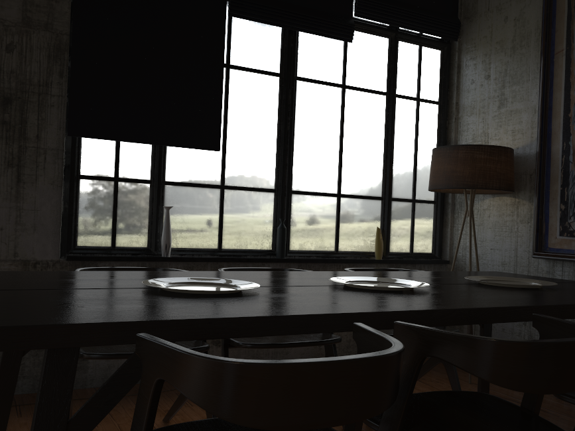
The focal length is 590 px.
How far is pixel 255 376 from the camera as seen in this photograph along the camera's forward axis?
53.6 inches

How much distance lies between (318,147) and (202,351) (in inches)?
107

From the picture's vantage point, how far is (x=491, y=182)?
16.5 feet

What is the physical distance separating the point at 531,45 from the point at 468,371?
4405 millimetres

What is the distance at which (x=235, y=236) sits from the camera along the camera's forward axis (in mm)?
5082

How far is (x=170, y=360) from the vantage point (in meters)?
1.49

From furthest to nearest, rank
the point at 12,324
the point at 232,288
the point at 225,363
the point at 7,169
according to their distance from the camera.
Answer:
1. the point at 7,169
2. the point at 232,288
3. the point at 12,324
4. the point at 225,363

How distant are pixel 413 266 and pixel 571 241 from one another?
152 cm

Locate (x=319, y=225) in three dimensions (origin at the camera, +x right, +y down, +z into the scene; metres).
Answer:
(0.30, 0.09, 5.49)

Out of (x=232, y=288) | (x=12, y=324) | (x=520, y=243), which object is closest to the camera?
(x=12, y=324)

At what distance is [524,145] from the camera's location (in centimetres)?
540

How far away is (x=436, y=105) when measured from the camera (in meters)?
6.15

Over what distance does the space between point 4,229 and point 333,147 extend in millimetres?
2913

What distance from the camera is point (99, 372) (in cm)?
445

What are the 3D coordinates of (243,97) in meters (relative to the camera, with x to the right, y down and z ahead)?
(-0.38, -1.02, 5.11)

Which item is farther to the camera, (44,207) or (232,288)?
(44,207)

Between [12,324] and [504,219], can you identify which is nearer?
[12,324]

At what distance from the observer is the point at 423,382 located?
5.04 metres

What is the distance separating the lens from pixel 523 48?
5.46m

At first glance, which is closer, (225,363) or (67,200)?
(225,363)

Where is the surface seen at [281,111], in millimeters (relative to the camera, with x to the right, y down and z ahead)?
(-54, -935, 5273)

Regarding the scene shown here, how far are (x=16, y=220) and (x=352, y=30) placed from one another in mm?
3357

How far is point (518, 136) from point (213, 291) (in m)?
4.04
